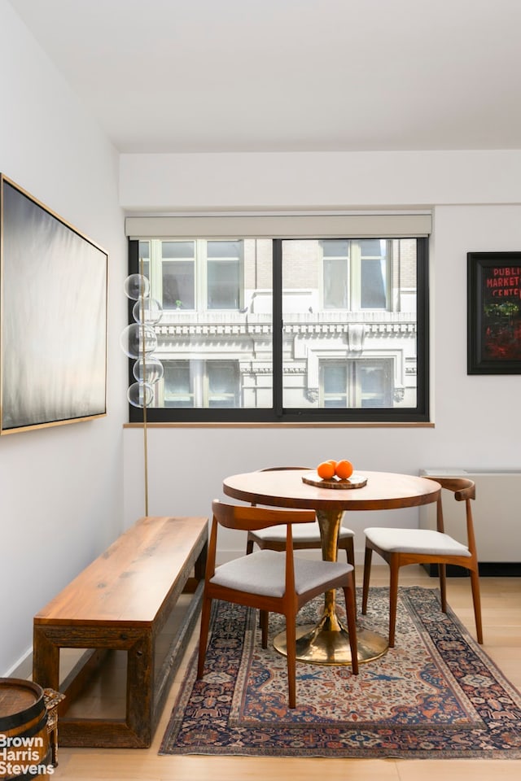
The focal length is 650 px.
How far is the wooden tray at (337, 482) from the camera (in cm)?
291.4
